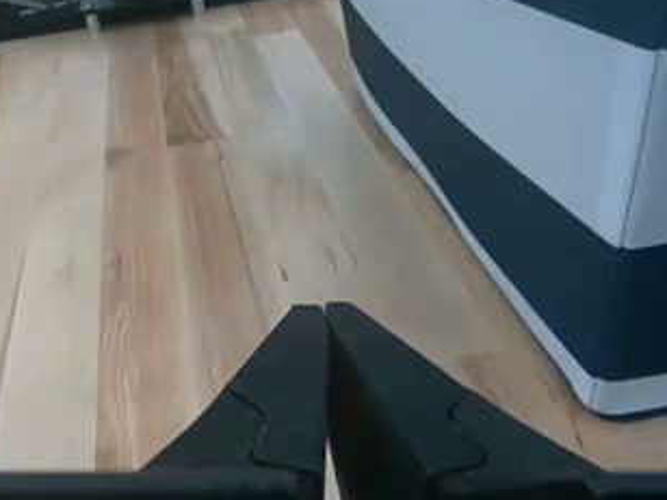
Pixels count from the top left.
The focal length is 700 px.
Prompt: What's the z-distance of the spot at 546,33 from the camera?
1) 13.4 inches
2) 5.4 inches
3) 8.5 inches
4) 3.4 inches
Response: 3

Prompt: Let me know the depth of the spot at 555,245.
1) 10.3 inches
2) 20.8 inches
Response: 1

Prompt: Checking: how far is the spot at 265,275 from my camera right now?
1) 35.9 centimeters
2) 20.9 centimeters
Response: 1

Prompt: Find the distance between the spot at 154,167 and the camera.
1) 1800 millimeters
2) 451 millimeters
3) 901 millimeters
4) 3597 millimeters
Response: 2

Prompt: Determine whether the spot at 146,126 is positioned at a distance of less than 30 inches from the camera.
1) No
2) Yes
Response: 2

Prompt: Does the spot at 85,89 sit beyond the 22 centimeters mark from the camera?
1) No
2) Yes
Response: 2

